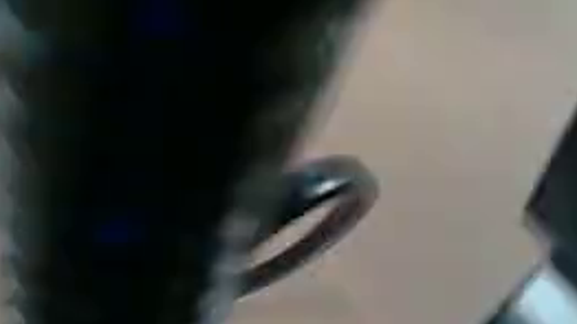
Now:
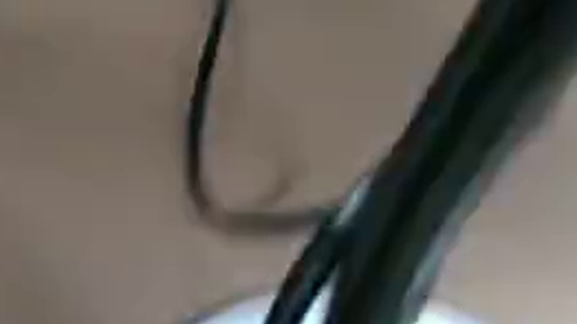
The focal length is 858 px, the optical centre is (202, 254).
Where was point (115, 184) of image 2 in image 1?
out of view
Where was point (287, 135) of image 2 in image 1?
hidden
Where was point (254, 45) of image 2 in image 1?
hidden
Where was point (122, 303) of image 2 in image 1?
out of view
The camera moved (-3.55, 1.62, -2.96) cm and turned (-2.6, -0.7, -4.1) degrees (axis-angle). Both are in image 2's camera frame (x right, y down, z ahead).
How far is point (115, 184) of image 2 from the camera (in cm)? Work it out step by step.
Same point in image 1: out of view, so can't triangulate
Depth ~ 28.6 cm
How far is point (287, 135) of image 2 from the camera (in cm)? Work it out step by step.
Same point in image 1: hidden, so can't triangulate
Depth ~ 30.8 cm
